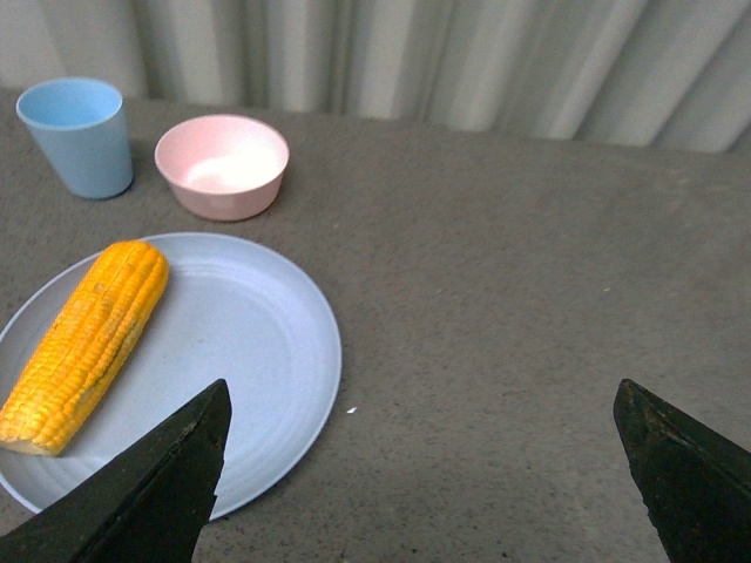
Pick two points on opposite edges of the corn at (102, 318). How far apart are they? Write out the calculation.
Physical size ≈ 15.2 cm
Edges: (19, 451), (149, 245)
Size in the image = sqrt((149 - 19)^2 + (451 - 245)^2) = 244 px
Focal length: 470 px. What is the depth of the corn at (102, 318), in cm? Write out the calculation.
Distance from the camera = focal length * physical size / size in the image = 470 * 15.2 / 244 = 29.3 cm
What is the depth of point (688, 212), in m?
0.559
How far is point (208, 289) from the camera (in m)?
0.374
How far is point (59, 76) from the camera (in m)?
0.511
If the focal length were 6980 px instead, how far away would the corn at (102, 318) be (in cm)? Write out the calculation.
Distance from the camera = focal length * physical size / size in the image = 6980 * 15.2 / 244 = 434.8 cm
